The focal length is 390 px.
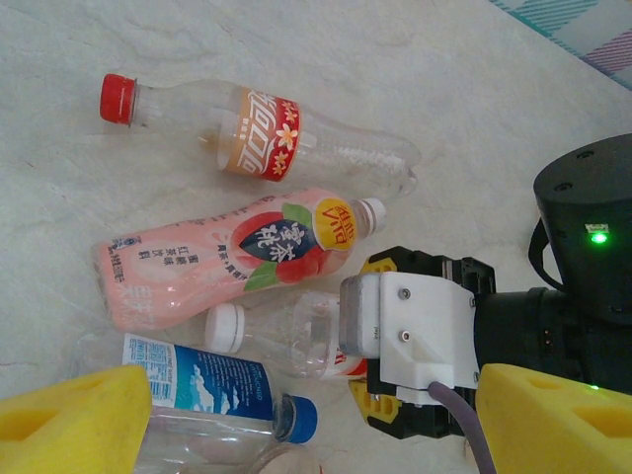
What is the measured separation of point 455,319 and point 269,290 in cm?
13.8

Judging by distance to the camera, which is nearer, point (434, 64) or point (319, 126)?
point (319, 126)

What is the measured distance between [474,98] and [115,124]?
401mm

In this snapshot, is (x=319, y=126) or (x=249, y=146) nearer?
(x=249, y=146)

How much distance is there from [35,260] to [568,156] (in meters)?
0.300

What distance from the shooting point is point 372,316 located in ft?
0.597

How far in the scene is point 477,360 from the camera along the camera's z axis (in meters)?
0.204

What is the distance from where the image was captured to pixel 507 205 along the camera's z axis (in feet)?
1.510

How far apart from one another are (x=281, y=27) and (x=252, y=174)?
6.64 inches

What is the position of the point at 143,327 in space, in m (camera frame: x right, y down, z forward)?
(-0.095, 0.051, 0.221)

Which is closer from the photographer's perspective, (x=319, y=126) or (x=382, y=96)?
(x=319, y=126)

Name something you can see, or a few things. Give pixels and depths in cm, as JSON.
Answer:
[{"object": "pink peach-drink bottle", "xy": [218, 261], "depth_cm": 23.3}, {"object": "blue-labelled bottle", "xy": [198, 386], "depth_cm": 21.2}, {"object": "red-capped bottle", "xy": [268, 138], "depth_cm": 26.3}]

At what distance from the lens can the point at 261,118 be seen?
0.260 metres

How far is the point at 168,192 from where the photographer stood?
11.22 inches

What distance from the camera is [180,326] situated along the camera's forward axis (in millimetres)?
270

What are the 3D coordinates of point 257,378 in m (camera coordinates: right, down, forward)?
(-0.033, 0.087, 0.241)

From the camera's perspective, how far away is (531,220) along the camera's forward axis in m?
0.477

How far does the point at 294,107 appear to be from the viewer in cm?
27.9
